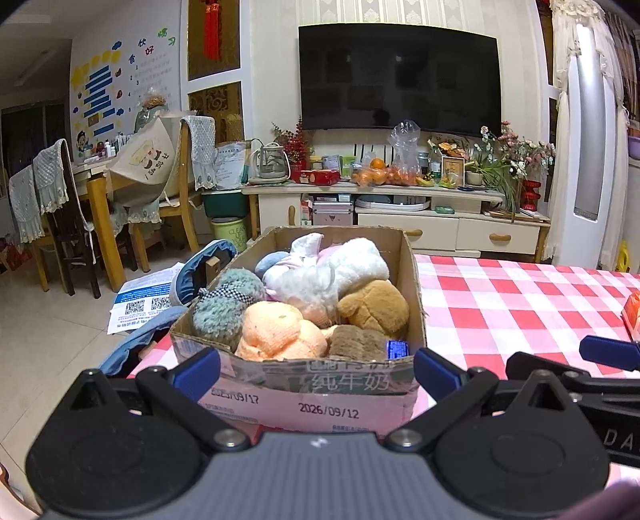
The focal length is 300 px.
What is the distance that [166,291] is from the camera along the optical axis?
1.992 feet

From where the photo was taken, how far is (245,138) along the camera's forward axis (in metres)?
1.51

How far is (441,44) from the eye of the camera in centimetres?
107.4

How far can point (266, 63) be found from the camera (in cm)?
131.5

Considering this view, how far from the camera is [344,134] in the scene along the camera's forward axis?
144.5 cm

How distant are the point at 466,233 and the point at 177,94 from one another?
5.991 ft

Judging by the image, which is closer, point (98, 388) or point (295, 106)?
point (98, 388)

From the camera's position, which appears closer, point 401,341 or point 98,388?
point 98,388

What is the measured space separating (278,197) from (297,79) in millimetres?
680

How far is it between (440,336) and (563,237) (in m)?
1.37

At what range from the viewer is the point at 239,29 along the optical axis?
1.22m

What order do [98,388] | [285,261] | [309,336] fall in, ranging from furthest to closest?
1. [285,261]
2. [309,336]
3. [98,388]

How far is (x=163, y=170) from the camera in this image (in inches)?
47.05

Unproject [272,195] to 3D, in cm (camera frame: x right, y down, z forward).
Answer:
(-21.9, -39.0, 138.1)

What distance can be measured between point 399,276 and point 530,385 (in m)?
0.32

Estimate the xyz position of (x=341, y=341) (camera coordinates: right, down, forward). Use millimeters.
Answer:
(17, 47, 214)

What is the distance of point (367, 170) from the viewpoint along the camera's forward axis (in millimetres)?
1261

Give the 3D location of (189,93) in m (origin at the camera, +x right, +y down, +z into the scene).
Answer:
(-0.773, -1.103, 1.428)

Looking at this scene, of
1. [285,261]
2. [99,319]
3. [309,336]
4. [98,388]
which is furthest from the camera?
[99,319]

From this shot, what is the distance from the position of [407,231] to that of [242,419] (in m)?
1.23

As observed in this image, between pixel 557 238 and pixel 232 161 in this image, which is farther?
pixel 232 161

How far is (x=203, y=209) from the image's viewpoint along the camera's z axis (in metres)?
1.62

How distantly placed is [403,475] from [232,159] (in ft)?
5.54
